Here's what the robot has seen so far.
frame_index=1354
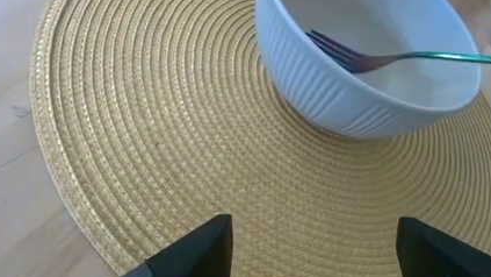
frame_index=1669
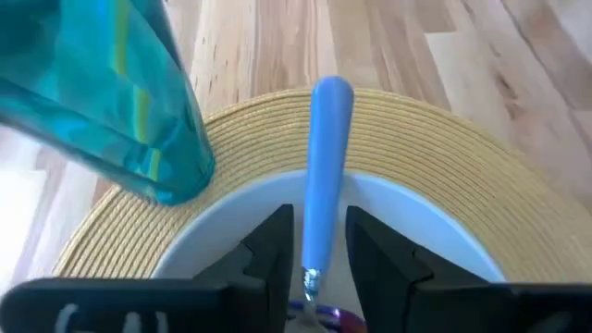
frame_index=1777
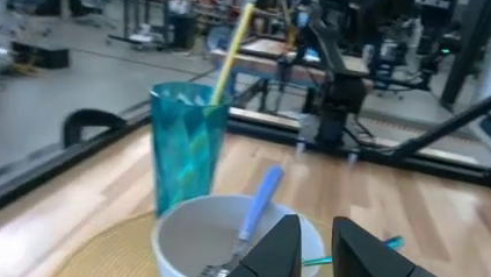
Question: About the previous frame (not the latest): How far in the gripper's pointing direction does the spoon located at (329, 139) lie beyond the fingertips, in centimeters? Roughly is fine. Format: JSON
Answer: {"value_cm": 3}

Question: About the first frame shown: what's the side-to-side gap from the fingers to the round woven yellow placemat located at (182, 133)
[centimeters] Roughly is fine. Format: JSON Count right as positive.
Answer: {"right_cm": -7}

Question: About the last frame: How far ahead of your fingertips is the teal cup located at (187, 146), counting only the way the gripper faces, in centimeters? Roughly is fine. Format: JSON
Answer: {"value_cm": 30}

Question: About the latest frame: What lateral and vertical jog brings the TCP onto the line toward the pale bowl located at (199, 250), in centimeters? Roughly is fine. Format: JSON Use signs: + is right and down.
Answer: {"right_cm": -10, "down_cm": 15}

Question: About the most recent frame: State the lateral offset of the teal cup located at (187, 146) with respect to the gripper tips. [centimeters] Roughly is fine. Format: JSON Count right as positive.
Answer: {"right_cm": -12}

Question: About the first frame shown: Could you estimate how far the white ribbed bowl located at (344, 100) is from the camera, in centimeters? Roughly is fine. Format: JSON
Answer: {"value_cm": 19}

